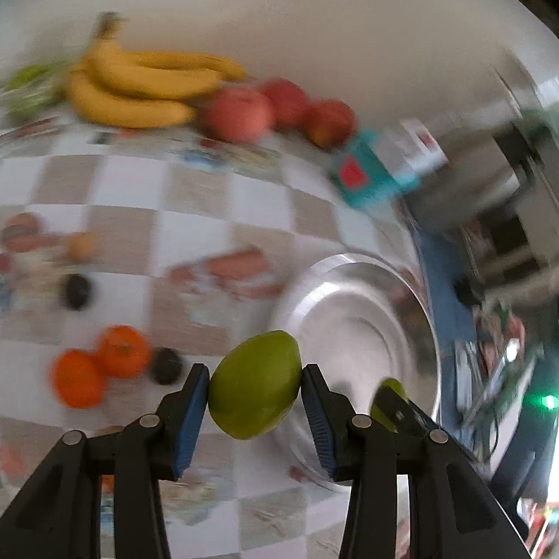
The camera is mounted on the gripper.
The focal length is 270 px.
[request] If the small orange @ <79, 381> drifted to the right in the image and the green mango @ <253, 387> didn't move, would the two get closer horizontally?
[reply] yes
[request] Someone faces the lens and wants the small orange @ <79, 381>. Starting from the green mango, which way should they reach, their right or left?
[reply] right
